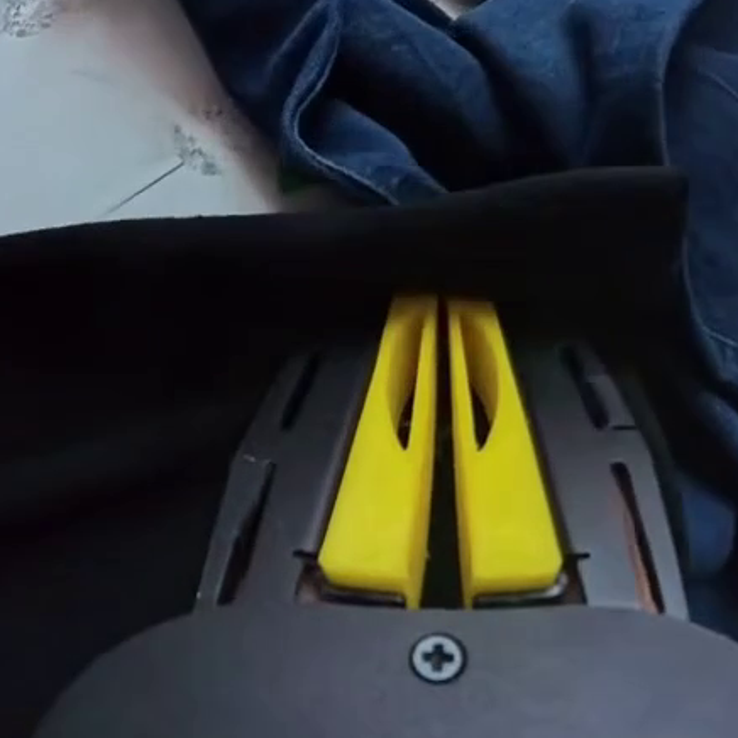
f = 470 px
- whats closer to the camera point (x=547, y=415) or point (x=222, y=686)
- point (x=222, y=686)
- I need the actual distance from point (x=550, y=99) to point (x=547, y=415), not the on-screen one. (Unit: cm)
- roughly 10.8 centimeters
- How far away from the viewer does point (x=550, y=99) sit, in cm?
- roughly 12.7 centimeters
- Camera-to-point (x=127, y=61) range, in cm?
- roughly 15.5 centimeters
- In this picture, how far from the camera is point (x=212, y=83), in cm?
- roughly 16.1 centimeters
